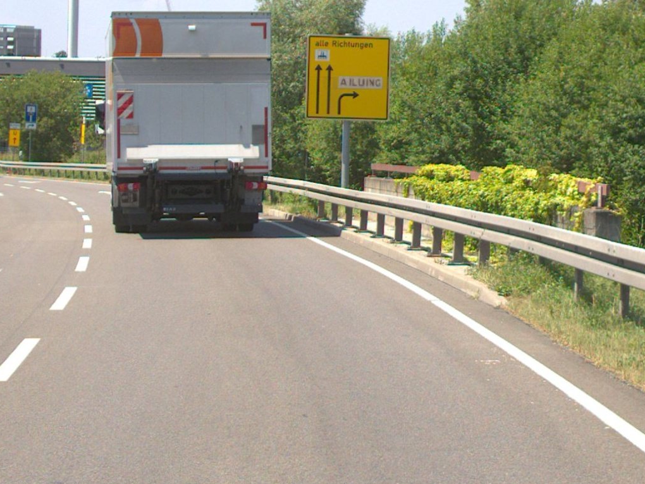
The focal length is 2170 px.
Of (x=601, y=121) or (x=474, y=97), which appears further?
(x=474, y=97)

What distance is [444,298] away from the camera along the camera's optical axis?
20.6 m

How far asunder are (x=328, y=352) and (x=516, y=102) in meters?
49.2

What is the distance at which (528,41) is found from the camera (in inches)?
2559

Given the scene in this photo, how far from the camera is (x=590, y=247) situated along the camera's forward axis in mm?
19597

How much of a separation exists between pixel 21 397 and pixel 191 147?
69.4 ft

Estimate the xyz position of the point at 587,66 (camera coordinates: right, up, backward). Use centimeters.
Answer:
(718, 471, -5854)

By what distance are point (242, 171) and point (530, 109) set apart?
30.8 metres

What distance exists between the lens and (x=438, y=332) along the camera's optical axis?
56.7 ft

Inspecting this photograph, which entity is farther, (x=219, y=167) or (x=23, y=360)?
(x=219, y=167)

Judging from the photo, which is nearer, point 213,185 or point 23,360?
point 23,360

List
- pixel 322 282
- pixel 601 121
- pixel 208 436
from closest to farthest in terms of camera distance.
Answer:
pixel 208 436 → pixel 322 282 → pixel 601 121

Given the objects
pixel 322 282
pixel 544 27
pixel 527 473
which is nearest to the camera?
pixel 527 473

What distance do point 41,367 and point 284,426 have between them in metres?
3.42

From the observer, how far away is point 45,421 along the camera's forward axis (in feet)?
38.5

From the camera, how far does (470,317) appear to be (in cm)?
1868

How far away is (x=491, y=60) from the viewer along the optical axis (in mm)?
64955

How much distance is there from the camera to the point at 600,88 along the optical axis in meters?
57.7

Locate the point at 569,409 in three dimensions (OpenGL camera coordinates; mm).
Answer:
(1414, -948, -12426)

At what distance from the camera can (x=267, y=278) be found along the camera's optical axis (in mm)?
23314

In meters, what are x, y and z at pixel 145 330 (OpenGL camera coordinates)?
(-1.42, -0.70, -17.37)

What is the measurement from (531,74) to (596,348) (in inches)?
1921

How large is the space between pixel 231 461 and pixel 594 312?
8404 mm
